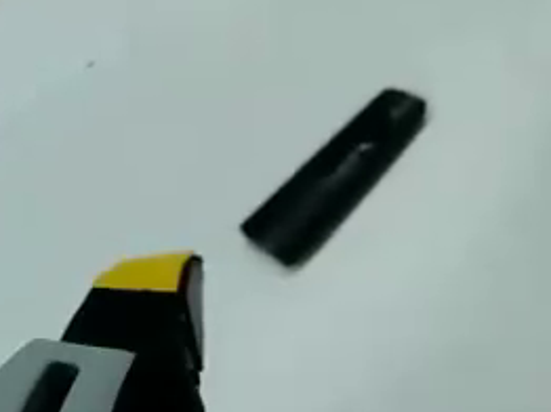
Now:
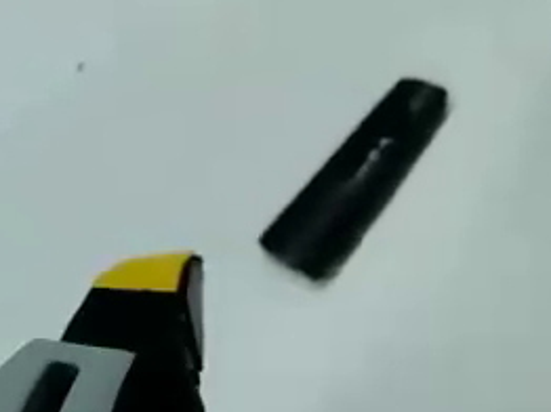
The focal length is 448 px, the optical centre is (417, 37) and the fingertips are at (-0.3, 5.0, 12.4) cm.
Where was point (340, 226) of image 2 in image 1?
[318, 218]
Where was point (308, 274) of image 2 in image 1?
[282, 260]
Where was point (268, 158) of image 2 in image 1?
[257, 156]
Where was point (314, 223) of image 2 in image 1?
[294, 215]
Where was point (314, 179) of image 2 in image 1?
[296, 175]
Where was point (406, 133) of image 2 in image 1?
[386, 139]
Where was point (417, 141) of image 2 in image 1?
[396, 147]
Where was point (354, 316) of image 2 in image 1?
[345, 314]
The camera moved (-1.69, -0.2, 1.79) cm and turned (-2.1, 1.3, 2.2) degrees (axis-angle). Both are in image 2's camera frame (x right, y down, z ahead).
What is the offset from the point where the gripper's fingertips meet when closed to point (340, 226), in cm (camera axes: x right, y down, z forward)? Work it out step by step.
Same point in image 1: (318, 218)
Lens distortion: too large to triangulate
Depth ≈ 20.4 cm
Right of the camera ≈ -3.8 cm
Down from the camera ≈ 9.3 cm
Offset = (right, down, depth) - fingertips = (-3.8, 9.3, 20.4) - (-0.3, 5.0, 12.4) = (-3.5, 4.3, 8.0) cm
Between the fingers? no
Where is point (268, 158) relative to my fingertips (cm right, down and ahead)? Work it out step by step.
Same point in image 1: (257, 156)
Lens distortion: too large to triangulate
Depth ≈ 25.4 cm
Right of the camera ≈ -9.1 cm
Down from the camera ≈ 7.3 cm
Offset = (right, down, depth) - fingertips = (-9.1, 7.3, 25.4) - (-0.3, 5.0, 12.4) = (-8.8, 2.3, 13.0) cm
Between the fingers? no
